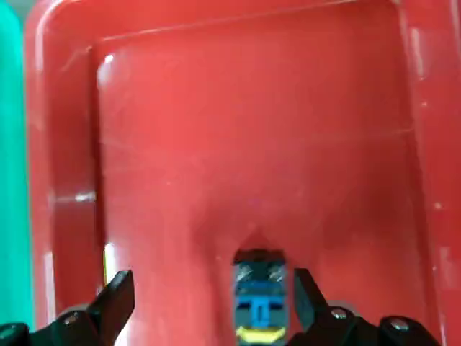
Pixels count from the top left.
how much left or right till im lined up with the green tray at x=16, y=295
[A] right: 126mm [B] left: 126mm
[B] left: 126mm

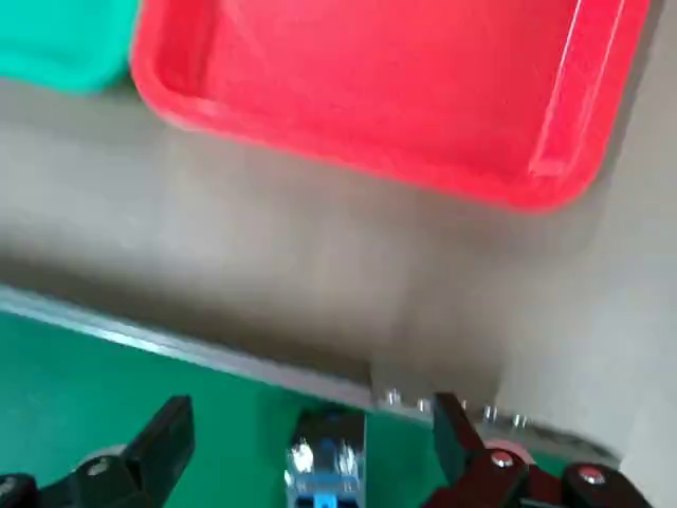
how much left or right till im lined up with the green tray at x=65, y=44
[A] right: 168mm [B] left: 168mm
[B] left: 168mm

